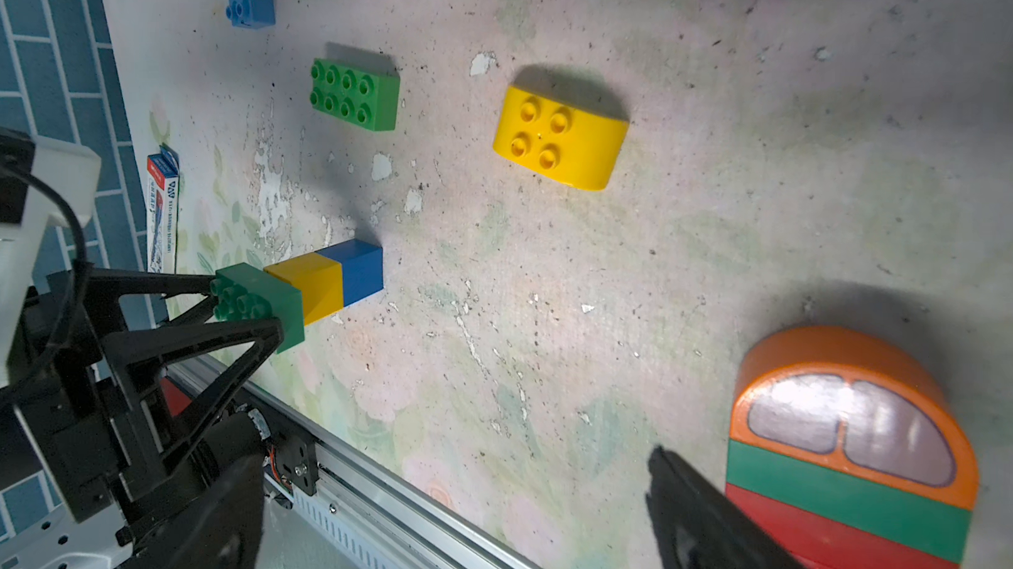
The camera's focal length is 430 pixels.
Next, the distance between the blue brick located at (358, 255) and the studded yellow brick located at (559, 140). Report lengths in centimetres. -> 16.3 cm
What's the physical length of the studded yellow brick located at (559, 140)? Report lengths in centimetres. -> 5.7 cm
depth of the blue brick located at (358, 255)
Report lengths in centimetres. -> 29.9 cm
Report the depth value at the green brick located at (354, 96). Report lengths in centimetres. -> 27.2 cm
